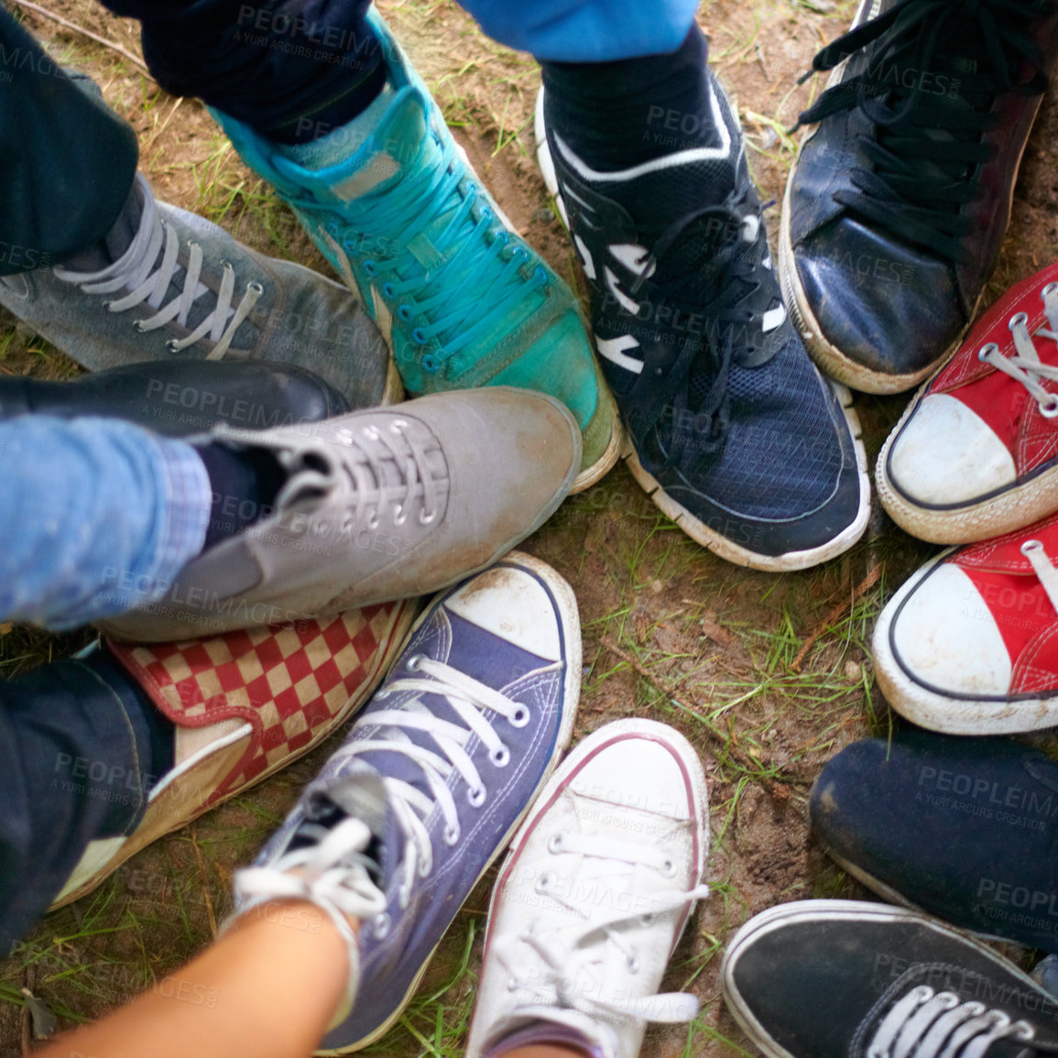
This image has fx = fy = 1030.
true width of the gray denim sneaker at (376, 511) (metres)	0.085
distance the teal canvas sneaker at (441, 262) to the navy blue sneaker at (1006, 862) (metres)	0.386
depth at the navy blue sneaker at (1006, 862) (metres)	0.489
